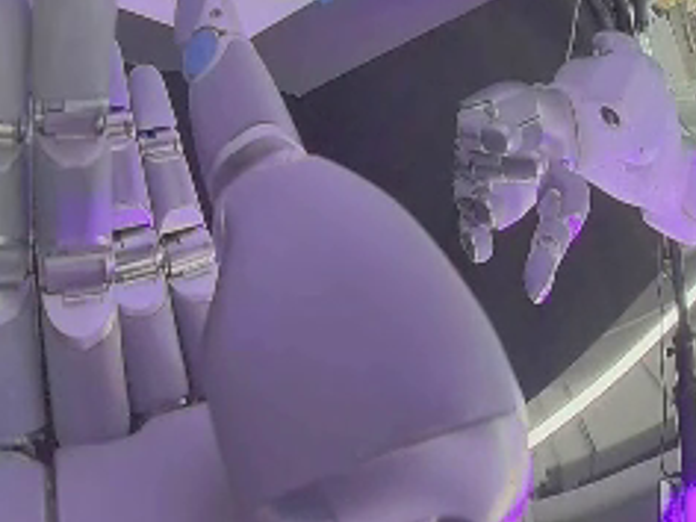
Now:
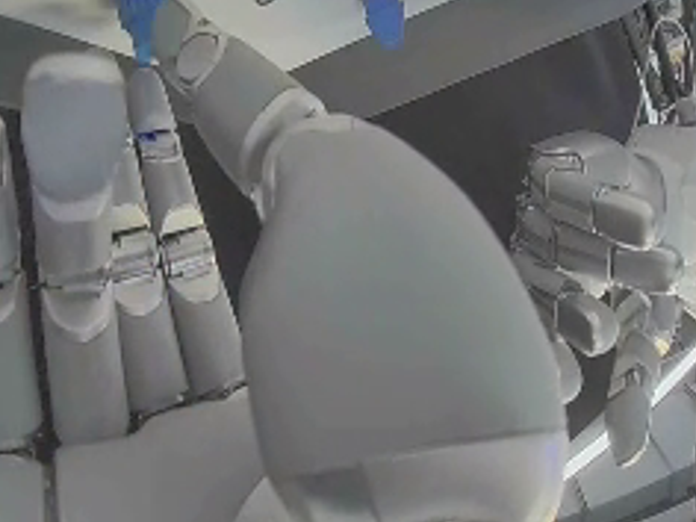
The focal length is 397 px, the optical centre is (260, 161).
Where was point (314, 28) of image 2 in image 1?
out of view
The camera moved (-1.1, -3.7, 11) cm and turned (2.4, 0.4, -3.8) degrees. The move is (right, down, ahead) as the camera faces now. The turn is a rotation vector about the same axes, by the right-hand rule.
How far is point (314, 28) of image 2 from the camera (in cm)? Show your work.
Match in image 1: out of view, so can't triangulate
Estimated depth ≈ 21.8 cm
